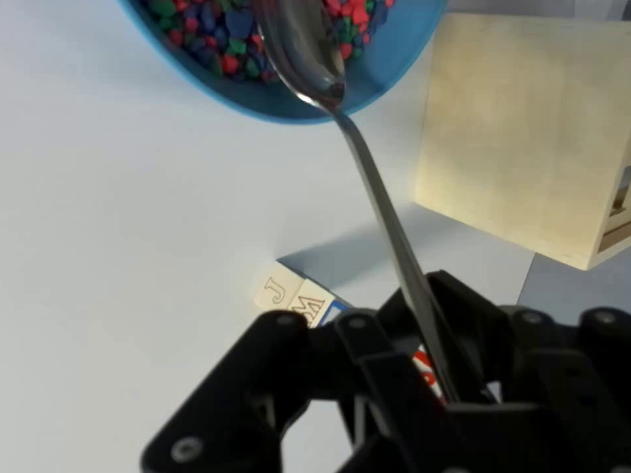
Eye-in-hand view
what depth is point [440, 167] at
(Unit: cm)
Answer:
35.4 centimetres
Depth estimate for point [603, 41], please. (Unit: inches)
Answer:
10.2 inches
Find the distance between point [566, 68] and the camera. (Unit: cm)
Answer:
27.4 centimetres
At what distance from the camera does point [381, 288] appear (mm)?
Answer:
398 millimetres
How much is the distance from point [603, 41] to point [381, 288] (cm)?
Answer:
23.0 centimetres
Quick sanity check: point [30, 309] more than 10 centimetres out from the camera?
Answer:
Yes
